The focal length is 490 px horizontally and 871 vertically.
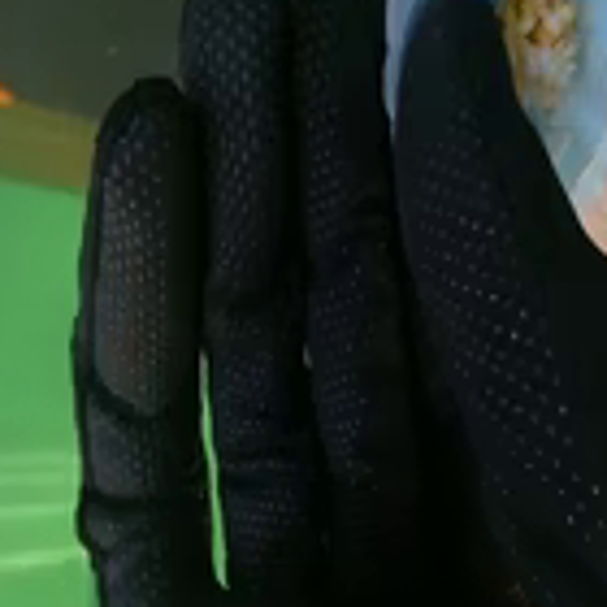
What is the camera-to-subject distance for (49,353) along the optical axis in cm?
114.9

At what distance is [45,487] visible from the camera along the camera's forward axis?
1.14 meters

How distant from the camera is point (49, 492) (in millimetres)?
1147

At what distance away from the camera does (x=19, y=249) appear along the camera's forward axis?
1.12m

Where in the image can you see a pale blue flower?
(539, 41)

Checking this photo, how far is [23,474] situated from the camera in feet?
3.69
